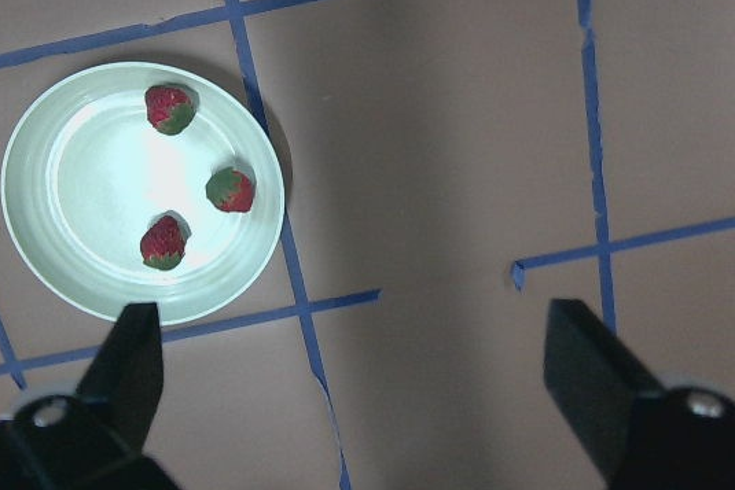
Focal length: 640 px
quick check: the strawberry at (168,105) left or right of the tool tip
Left, judging by the image.
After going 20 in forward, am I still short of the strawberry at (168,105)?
No.
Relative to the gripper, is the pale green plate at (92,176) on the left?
Yes.
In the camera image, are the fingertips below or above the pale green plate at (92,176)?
The fingertips appear below the pale green plate at (92,176) in the camera image.
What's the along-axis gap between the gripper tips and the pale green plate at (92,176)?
Approximately 29.6 cm.
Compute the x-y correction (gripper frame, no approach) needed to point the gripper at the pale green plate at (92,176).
It's 17.1 cm to the left and 3.5 cm down.
